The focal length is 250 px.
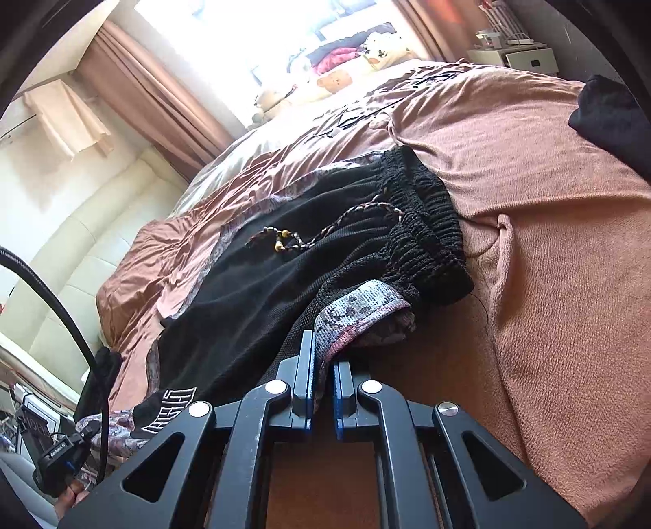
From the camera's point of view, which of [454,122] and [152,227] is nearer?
[454,122]

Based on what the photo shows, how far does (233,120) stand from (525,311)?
1.54 m

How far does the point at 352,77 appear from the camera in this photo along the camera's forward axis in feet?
3.42

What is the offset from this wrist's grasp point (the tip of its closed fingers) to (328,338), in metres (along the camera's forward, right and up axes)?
(-0.015, 0.002, 0.008)

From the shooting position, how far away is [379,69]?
3.239 feet

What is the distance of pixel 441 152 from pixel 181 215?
3.206 feet

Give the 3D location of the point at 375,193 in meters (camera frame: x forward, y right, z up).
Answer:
(0.231, 0.051, 0.077)

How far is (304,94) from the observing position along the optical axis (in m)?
1.12

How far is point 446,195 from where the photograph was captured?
0.620ft

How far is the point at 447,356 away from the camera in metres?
0.13

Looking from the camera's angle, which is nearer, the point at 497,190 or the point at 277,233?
the point at 497,190

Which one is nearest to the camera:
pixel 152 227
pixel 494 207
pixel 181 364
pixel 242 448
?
pixel 242 448

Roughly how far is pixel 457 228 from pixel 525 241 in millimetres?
54

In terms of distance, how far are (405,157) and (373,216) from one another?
0.314 feet

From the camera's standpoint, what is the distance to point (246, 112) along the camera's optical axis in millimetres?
1262

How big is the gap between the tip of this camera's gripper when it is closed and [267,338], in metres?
0.07

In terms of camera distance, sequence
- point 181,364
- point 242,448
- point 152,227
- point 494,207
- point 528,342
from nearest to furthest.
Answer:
1. point 242,448
2. point 528,342
3. point 494,207
4. point 181,364
5. point 152,227

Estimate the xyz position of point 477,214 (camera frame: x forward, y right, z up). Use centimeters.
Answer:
(17.0, 12.1, 4.7)

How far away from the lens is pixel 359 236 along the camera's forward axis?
19.8 centimetres

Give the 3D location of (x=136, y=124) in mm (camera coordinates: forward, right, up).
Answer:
(1023, -1106, 895)

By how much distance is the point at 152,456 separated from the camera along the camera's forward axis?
4.6 cm

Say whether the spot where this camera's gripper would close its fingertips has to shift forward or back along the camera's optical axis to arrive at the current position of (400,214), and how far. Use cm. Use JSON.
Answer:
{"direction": "forward", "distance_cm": 5.9}

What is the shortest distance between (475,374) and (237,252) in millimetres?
344

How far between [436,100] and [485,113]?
0.10 metres

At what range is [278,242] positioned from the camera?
1.016ft

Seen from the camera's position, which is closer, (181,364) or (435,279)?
(435,279)

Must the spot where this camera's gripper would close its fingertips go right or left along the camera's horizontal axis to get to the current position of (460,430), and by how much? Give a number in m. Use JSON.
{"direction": "right", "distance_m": 0.038}
